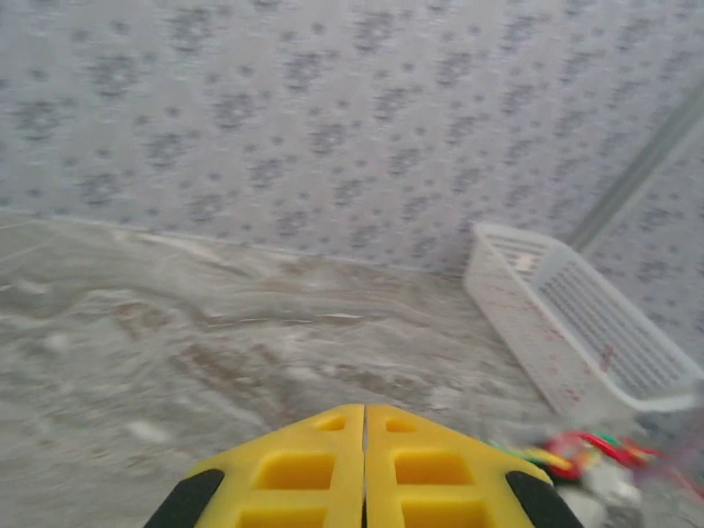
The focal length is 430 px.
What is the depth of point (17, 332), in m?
0.35
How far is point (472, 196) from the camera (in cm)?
67.0
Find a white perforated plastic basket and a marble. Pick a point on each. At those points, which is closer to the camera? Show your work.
White perforated plastic basket: pixel (646, 376), depth ≈ 65.2 cm
Marble: pixel (157, 351), depth ≈ 39.1 cm
Comparison: 39.1 < 65.2
Closer to the camera: marble
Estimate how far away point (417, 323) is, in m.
0.60
